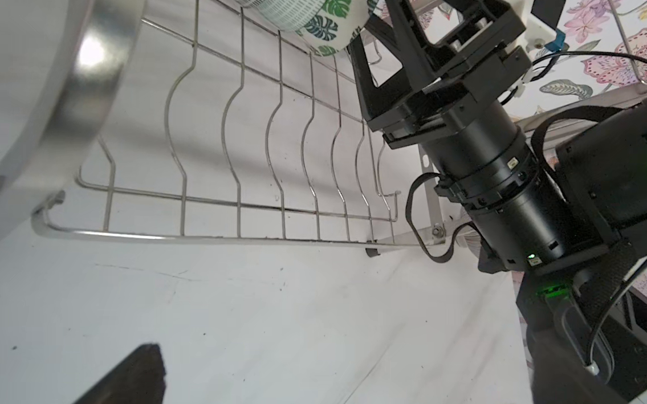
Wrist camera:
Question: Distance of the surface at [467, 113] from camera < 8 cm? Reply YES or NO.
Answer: NO

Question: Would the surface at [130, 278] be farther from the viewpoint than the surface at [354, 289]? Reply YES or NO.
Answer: NO

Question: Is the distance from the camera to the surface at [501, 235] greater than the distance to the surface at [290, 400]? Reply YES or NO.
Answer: NO

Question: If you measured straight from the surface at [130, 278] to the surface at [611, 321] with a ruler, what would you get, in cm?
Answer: 27.3

